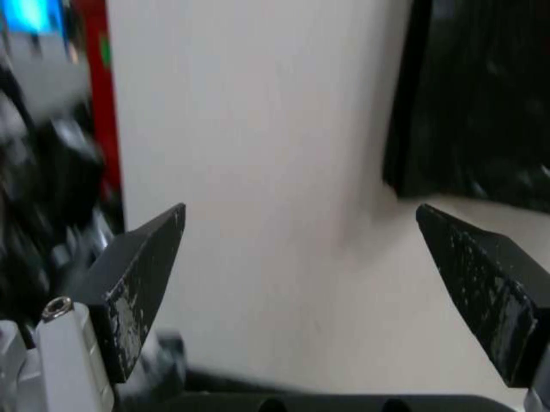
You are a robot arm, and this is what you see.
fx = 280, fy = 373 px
The camera sees pixel (x=444, y=87) at a depth of 336 mm.
The z-distance from the camera to pixel (x=408, y=306) is 464 mm.
The distance between the lens and pixel (x=510, y=118) is 338 mm.
Pixel (x=476, y=129) has a depth from the camera of 351 mm.
Measured from the camera, pixel (x=157, y=204) is 502 mm away.
From the lens, pixel (x=309, y=257) is about 475 mm away.
Pixel (x=307, y=345) has a depth from the camera of 517 mm.
The real-world distance between pixel (x=510, y=118) and pixel (x=157, y=204) is approximately 529 mm.
